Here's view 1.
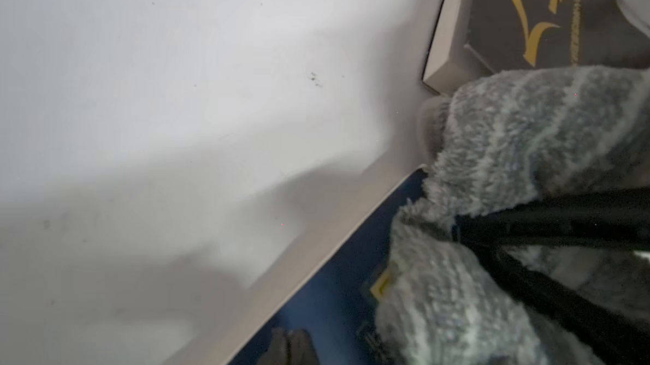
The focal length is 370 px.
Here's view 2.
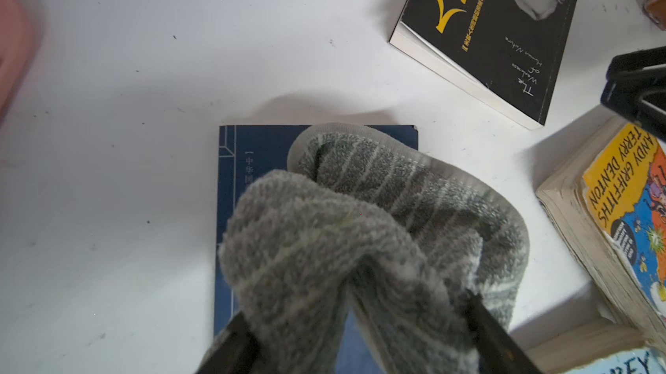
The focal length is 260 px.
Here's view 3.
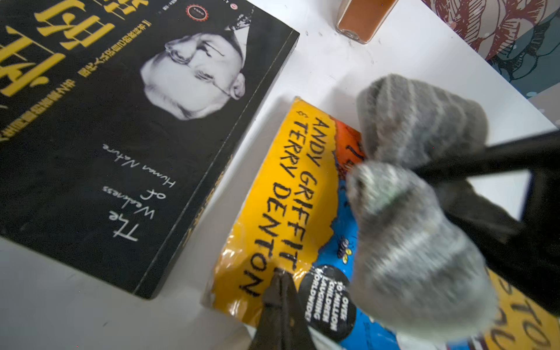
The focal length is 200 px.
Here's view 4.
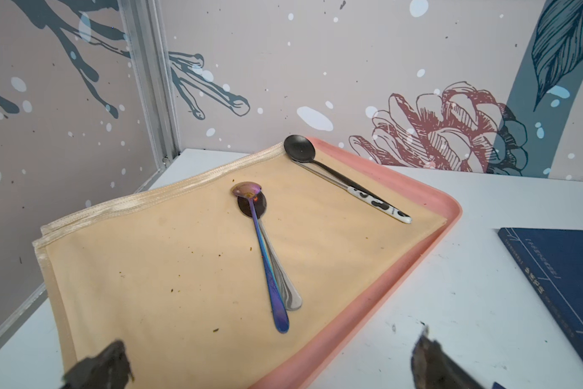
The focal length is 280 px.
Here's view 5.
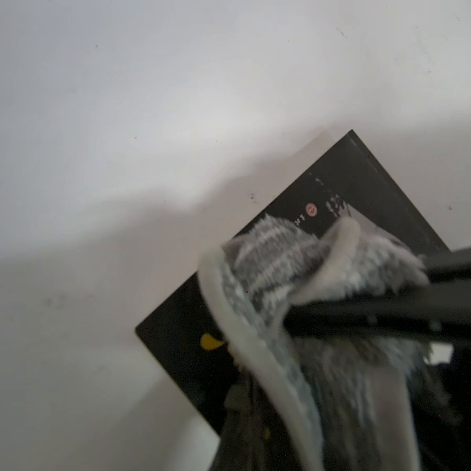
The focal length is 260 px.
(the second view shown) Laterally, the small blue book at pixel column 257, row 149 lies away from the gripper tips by 6.8 centimeters to the left.
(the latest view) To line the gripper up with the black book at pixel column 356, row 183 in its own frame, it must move 4.5 centimeters up.
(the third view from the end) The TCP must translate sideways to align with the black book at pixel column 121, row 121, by 8.5 centimeters to the left.
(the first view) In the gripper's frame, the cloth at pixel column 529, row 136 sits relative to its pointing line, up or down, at 4.5 centimeters up.
